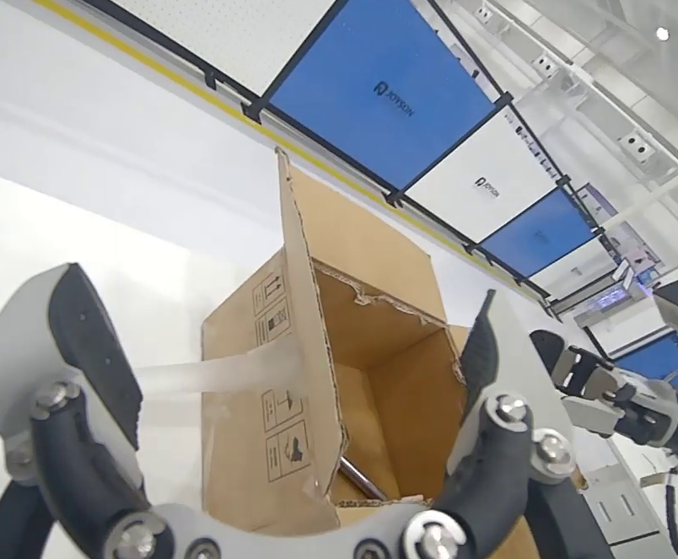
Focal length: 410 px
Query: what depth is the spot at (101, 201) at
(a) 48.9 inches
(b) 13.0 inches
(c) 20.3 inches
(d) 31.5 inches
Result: (a) 48.9 inches
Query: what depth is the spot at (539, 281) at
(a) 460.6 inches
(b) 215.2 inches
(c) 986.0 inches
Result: (b) 215.2 inches
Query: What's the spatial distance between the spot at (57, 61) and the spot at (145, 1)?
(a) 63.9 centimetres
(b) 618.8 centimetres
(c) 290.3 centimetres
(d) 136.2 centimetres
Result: (a) 63.9 centimetres
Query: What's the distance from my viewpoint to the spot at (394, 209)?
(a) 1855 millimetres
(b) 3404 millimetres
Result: (b) 3404 millimetres
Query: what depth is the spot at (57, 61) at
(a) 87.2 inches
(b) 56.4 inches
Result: (b) 56.4 inches
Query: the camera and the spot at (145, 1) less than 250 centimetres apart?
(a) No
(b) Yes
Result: (b) Yes
